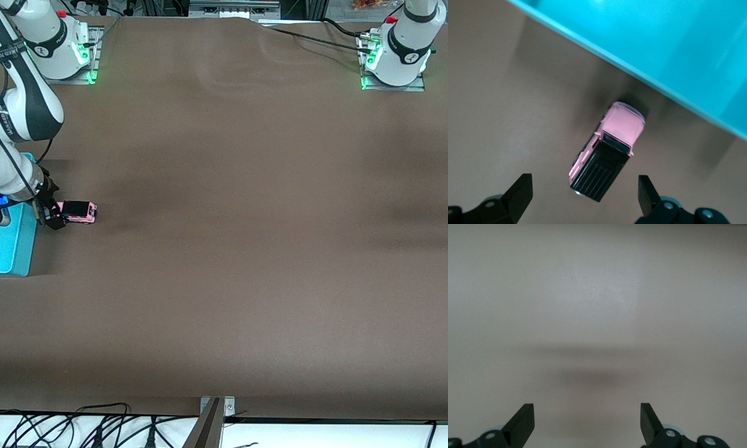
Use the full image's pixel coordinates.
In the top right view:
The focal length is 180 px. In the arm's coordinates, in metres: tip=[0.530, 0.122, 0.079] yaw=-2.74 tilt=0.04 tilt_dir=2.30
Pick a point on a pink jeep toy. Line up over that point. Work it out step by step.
Pink jeep toy: at (607, 151)
Where the gripper would land: (587, 173)
Error right in the image ≈ 0.019 m
Error up in the image ≈ 0.021 m
Image right, in the arm's axes = (cos(yaw), sin(yaw)) = (cos(-2.74), sin(-2.74)) = (-0.920, -0.391)
Image up, in the arm's axes = (-sin(yaw), cos(yaw)) = (0.391, -0.920)
Move = error right · image right + error up · image up = 0.019 · (-0.920, -0.391) + 0.021 · (0.391, -0.920) = (-0.009, -0.027) m
New position = tip + move = (0.530, 0.122) + (-0.009, -0.027) = (0.521, 0.095) m
Length of the move = √((-0.009)² + (-0.027)²) = 0.028 m
Lined up to begin with (within 0.02 m)? 0.028 ≥ 0.02, so no
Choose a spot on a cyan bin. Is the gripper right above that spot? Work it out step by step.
Cyan bin: at (672, 42)
Where the gripper would land: (587, 173)
Error right in the image ≈ 0.101 m
Error up in the image ≈ 0.133 m
Image right, in the arm's axes = (cos(yaw), sin(yaw)) = (cos(-2.74), sin(-2.74)) = (-0.920, -0.391)
Image up, in the arm's axes = (-sin(yaw), cos(yaw)) = (0.391, -0.920)
Move = error right · image right + error up · image up = 0.101 · (-0.920, -0.391) + 0.133 · (0.391, -0.920) = (-0.041, -0.162) m
New position = tip + move = (0.530, 0.122) + (-0.041, -0.162) = (0.489, -0.040) m
Length of the move = √((-0.041)² + (-0.162)²) = 0.167 m
Lined up (within 0.02 m)? 0.167 ≥ 0.02, so no
